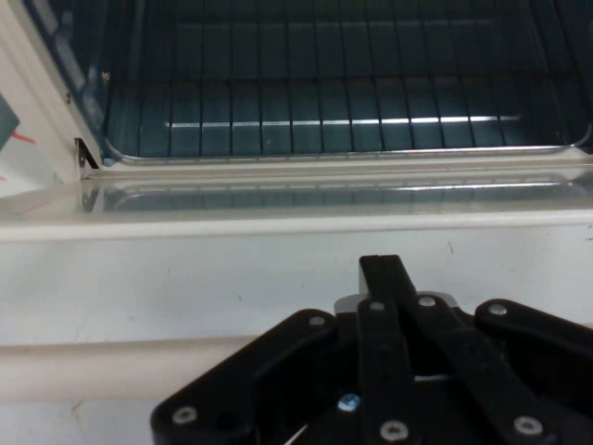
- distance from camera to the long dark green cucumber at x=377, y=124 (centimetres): can't see any long dark green cucumber
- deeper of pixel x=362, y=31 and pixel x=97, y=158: pixel x=362, y=31
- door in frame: true
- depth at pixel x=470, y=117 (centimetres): 48.6
